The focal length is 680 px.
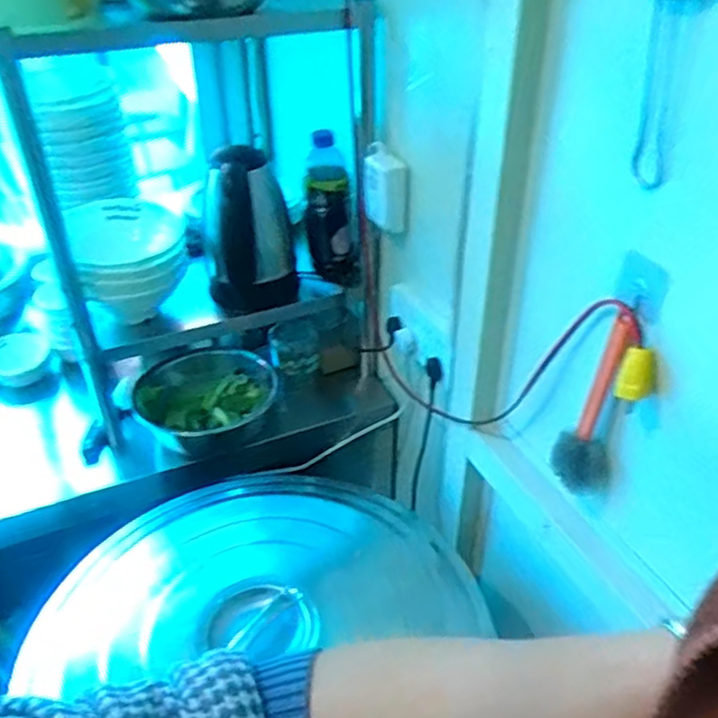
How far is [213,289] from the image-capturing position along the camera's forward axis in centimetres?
114.0

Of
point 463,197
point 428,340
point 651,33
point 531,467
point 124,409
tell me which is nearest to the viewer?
point 651,33

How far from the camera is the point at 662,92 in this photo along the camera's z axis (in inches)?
21.62

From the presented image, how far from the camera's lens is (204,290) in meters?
1.147

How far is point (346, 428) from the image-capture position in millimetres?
1203

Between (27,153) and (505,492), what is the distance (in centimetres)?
88.2

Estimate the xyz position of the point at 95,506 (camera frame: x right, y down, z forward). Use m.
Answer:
(-0.414, 0.231, 1.063)

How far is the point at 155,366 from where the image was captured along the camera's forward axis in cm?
115.2

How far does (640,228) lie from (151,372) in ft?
2.851

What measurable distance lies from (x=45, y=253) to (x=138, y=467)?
1.681 feet

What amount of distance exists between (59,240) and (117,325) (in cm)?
15.7

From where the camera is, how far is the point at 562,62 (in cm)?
67.1

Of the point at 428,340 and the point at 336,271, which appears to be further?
the point at 336,271

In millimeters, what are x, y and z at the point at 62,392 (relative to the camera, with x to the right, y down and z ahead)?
(-578, 66, 1323)

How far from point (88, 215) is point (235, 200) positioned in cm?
24.9

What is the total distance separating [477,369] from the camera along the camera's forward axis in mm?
919

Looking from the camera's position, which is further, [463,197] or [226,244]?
[226,244]

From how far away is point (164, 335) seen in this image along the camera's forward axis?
107.5 centimetres

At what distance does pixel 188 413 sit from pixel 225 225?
1.033ft

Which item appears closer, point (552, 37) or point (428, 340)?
point (552, 37)

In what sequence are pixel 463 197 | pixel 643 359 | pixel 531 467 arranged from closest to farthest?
pixel 643 359 → pixel 463 197 → pixel 531 467

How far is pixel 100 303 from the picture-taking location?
39.59 inches

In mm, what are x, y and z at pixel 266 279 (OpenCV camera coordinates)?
(-151, -130, 1105)
